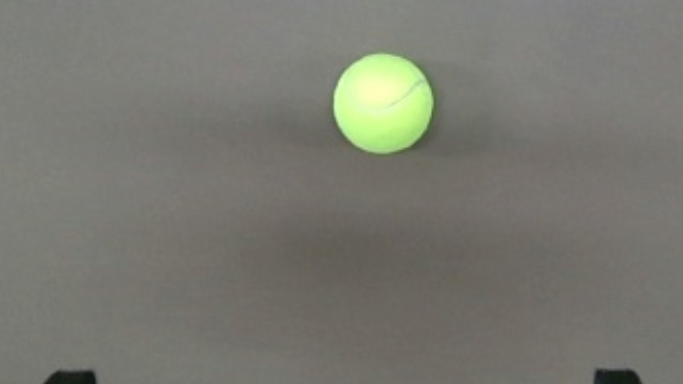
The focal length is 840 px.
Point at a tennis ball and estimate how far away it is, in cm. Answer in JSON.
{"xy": [382, 103], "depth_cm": 53.1}
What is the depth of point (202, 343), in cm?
63.0
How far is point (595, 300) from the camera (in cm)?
60.7
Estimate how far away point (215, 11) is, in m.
0.58
